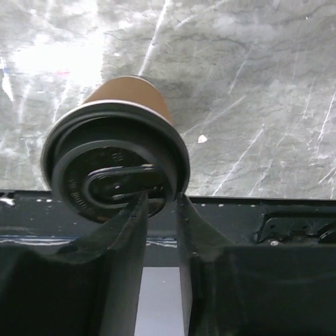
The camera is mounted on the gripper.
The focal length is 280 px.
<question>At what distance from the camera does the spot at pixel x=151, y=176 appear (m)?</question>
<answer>Roughly 0.152 m</answer>
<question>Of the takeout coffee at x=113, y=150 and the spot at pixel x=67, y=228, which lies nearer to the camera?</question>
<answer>The takeout coffee at x=113, y=150</answer>
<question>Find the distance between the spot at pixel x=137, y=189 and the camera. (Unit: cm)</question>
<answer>Roughly 15.9 cm</answer>
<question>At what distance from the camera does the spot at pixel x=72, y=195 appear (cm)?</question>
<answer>Roughly 16.1 cm</answer>
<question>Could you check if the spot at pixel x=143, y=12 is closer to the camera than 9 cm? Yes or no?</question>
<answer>No</answer>
